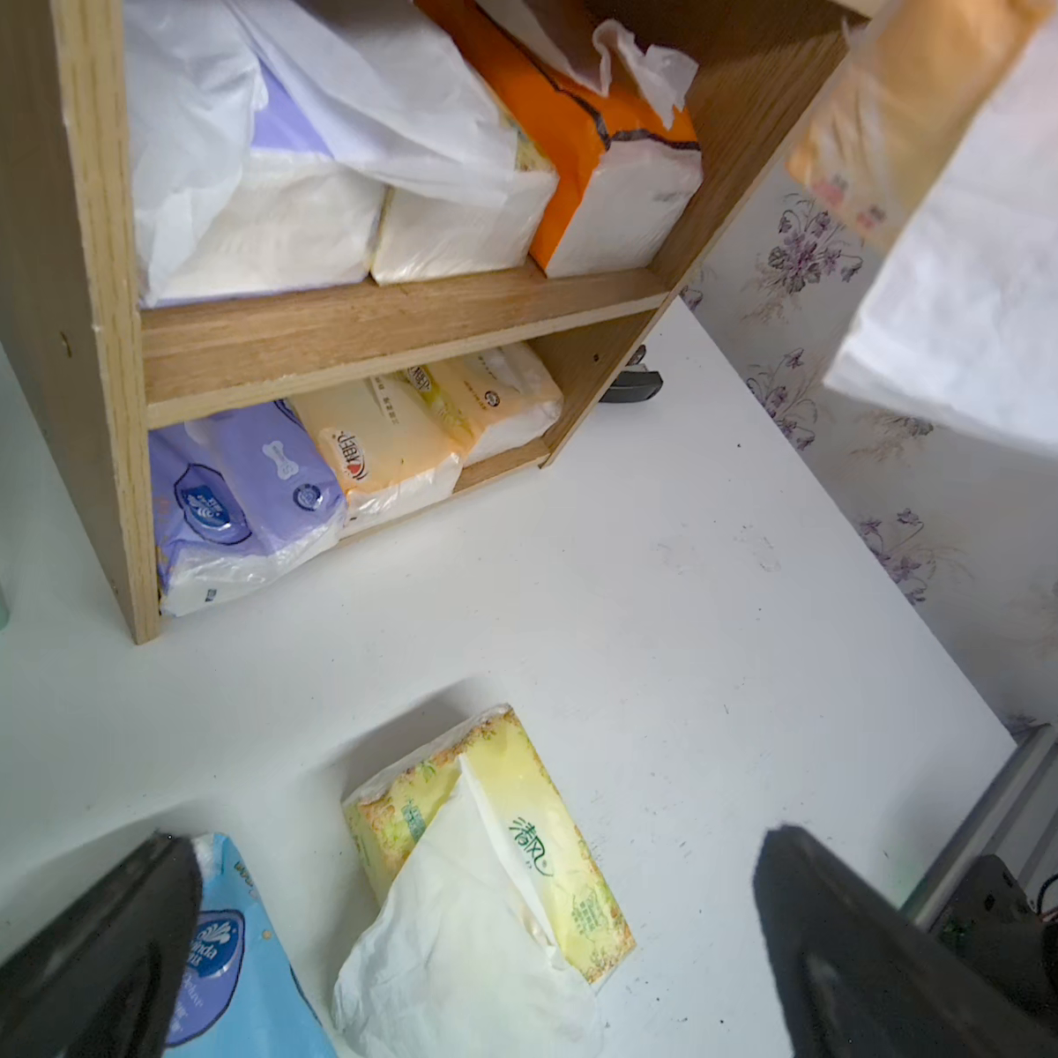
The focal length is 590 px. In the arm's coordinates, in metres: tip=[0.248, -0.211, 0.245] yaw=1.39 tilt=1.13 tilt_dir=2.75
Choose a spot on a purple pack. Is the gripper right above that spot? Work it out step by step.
Purple pack: at (248, 501)
Spot straight below the gripper: (276, 934)
Gap right in the picture: about -0.056 m
Gap up in the picture: about 0.165 m
Picture right, in the arm's axes = (cos(yaw), sin(yaw)) = (cos(1.39), sin(1.39)) = (0.180, 0.984)
Picture up, in the arm's axes = (-sin(yaw), cos(yaw)) = (-0.984, 0.180)
Move = gap right * picture right + gap up * picture up = -0.056 * (0.180, 0.984) + 0.165 * (-0.984, 0.180) = (-0.172, -0.025) m
Goal = tip + move = (0.248, -0.211) + (-0.172, -0.025) = (0.076, -0.236) m
Length of the move = sqrt((-0.172)^2 + (-0.025)^2) = 0.174 m
Lined up (within 0.02 m)? 0.174 >= 0.02, so no
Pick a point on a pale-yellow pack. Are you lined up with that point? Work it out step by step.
Pale-yellow pack: at (395, 802)
Spot straight below the gripper: (276, 934)
Gap right in the picture: about 0.038 m
Gap up in the picture: about 0.047 m
Picture right, in the arm's axes = (cos(yaw), sin(yaw)) = (cos(1.39), sin(1.39)) = (0.180, 0.984)
Picture up, in the arm's axes = (-sin(yaw), cos(yaw)) = (-0.984, 0.180)
Move = gap right * picture right + gap up * picture up = 0.038 * (0.180, 0.984) + 0.047 * (-0.984, 0.180) = (-0.039, 0.046) m
Goal = tip + move = (0.248, -0.211) + (-0.039, 0.046) = (0.209, -0.165) m
Length of the move = sqrt((-0.039)^2 + 0.046^2) = 0.060 m
Lined up (within 0.02 m)? 0.060 >= 0.02, so no
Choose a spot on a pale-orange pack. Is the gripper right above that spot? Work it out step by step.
Pale-orange pack: at (629, 167)
Spot straight below the gripper: (276, 934)
Gap right in the picture: about 0.075 m
Gap up in the picture: about 0.274 m
Picture right, in the arm's axes = (cos(yaw), sin(yaw)) = (cos(1.39), sin(1.39)) = (0.180, 0.984)
Picture up, in the arm's axes = (-sin(yaw), cos(yaw)) = (-0.984, 0.180)
Move = gap right * picture right + gap up * picture up = 0.075 * (0.180, 0.984) + 0.274 * (-0.984, 0.180) = (-0.256, 0.123) m
Goal = tip + move = (0.248, -0.211) + (-0.256, 0.123) = (-0.008, -0.088) m
Length of the move = sqrt((-0.256)^2 + 0.123^2) = 0.284 m
Lined up (within 0.02 m)? 0.284 >= 0.02, so no
